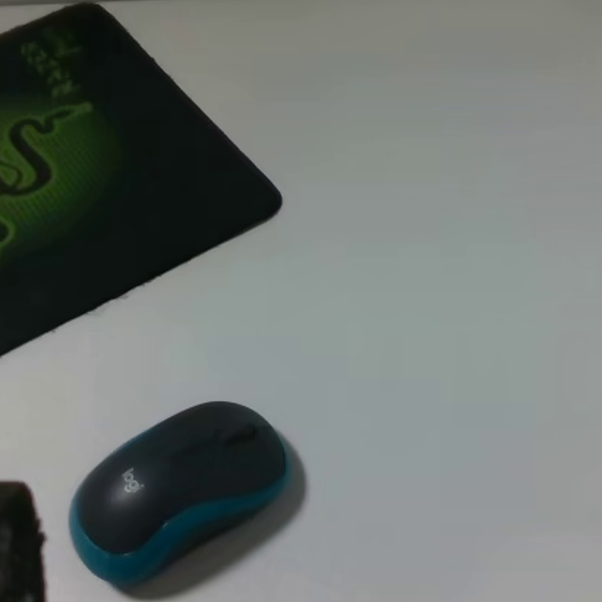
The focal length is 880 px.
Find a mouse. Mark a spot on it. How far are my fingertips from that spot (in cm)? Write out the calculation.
Where the fingertips would meet: at (378, 544), depth ≈ 12.0 cm
Mouse: at (208, 466), depth ≈ 37.8 cm
Forward = object depth − fingertip depth = 37.8 − 12.0 = 25.8 cm
Right of the fingertips ≈ -6.3 cm
Down from the fingertips ≈ 3.3 cm
Distance = √(forward² + right² + down²) = √(25.8² + (-6.3)² + 3.3²) = 26.8 cm
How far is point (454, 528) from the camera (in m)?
0.388
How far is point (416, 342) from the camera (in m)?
0.452
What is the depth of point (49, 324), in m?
0.475
